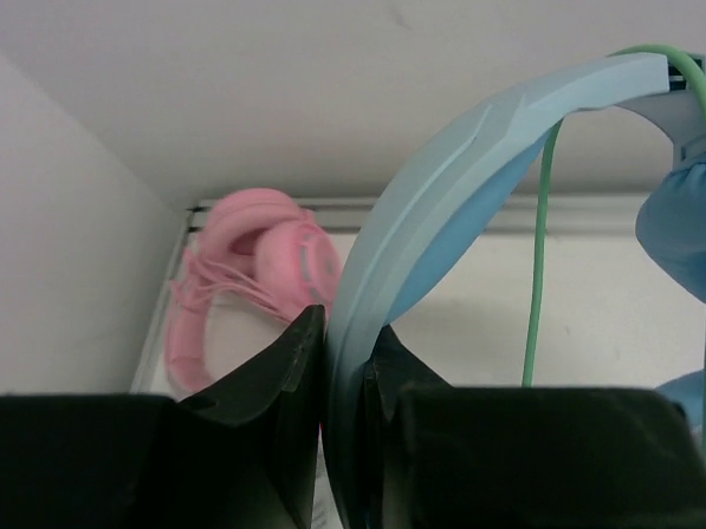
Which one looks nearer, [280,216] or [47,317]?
[280,216]

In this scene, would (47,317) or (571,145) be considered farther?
(47,317)

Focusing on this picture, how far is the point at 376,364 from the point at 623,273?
42.4cm

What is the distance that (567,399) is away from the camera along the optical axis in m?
0.03

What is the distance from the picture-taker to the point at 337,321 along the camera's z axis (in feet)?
0.34

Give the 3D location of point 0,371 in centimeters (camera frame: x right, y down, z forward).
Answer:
(-33.7, 10.2, 44.0)

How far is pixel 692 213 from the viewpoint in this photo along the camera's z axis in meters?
0.13

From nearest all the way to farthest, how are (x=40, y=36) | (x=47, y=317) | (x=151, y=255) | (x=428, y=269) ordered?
(x=428, y=269)
(x=40, y=36)
(x=47, y=317)
(x=151, y=255)

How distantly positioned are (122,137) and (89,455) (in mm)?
572

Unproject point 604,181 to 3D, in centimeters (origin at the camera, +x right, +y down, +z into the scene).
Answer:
(26.1, -8.7, 46.8)

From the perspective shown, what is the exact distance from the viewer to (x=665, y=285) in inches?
16.51

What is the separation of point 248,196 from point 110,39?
0.18m

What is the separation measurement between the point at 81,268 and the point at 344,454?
0.52 meters

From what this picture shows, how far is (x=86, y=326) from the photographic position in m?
0.53

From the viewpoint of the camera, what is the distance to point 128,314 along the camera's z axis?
0.59 metres

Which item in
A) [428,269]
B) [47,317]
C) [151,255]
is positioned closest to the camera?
[428,269]

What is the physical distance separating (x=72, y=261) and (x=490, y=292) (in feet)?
1.48

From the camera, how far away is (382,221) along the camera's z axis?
10.2 centimetres

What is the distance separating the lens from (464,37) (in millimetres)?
351

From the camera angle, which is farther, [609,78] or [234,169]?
[234,169]

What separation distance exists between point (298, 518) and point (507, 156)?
83 mm

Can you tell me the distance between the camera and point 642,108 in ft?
0.36

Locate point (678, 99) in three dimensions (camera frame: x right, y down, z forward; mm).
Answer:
(77, -39, 106)
